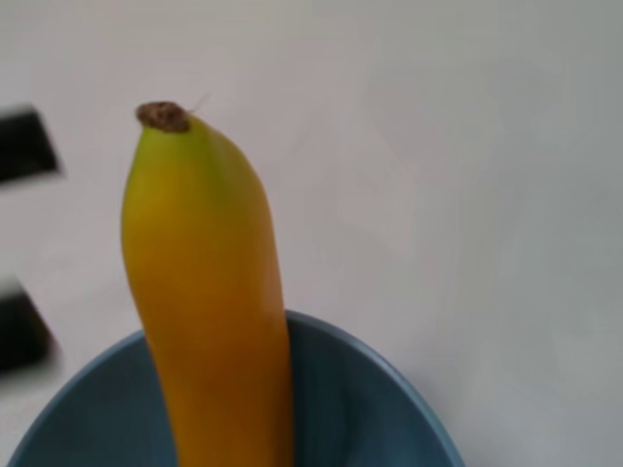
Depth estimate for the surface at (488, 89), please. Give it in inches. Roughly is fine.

13 in

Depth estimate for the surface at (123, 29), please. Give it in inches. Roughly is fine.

17 in

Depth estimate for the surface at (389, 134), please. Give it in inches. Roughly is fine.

13 in

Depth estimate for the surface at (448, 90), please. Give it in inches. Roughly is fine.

14 in

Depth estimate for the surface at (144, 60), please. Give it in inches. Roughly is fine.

16 in

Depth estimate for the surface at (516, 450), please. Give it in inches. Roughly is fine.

10 in

